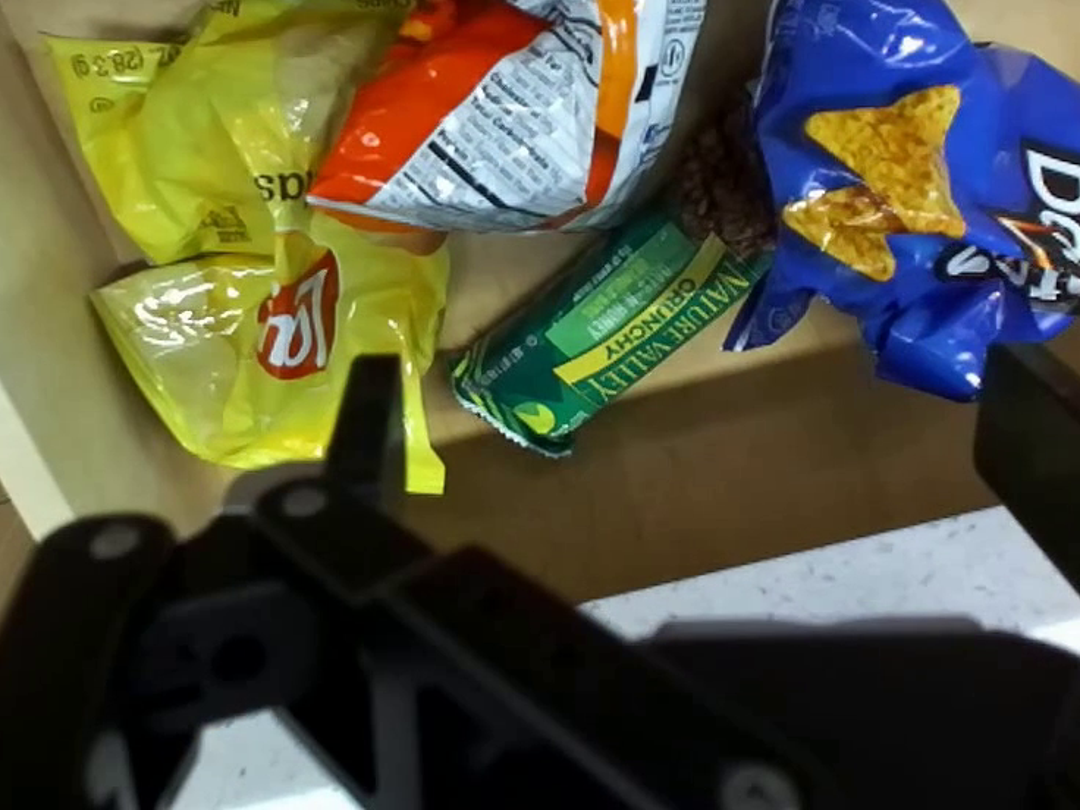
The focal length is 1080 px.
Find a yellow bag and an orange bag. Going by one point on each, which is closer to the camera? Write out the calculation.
Yellow bag: pixel (242, 323), depth ≈ 30.5 cm
Orange bag: pixel (511, 118), depth ≈ 24.4 cm
Compare the depths: 24.4 < 30.5
Closer: orange bag
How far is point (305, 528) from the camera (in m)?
0.112
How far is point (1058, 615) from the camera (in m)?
0.229
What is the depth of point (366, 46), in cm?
27.1
